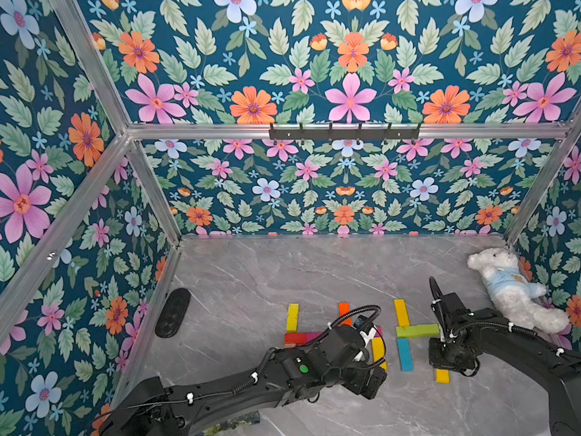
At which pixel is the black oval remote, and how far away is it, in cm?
(173, 313), 99.5 cm
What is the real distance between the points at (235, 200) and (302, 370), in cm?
74.3
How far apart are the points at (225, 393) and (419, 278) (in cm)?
78.7
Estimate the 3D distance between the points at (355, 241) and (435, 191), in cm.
30.8
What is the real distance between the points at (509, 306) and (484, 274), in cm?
11.0
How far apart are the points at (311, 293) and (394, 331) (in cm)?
27.4
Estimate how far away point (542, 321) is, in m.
0.940
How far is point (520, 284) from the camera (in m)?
0.995
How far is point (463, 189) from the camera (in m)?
1.123
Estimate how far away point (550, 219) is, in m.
1.062
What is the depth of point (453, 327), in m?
0.685
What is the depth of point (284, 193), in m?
1.128
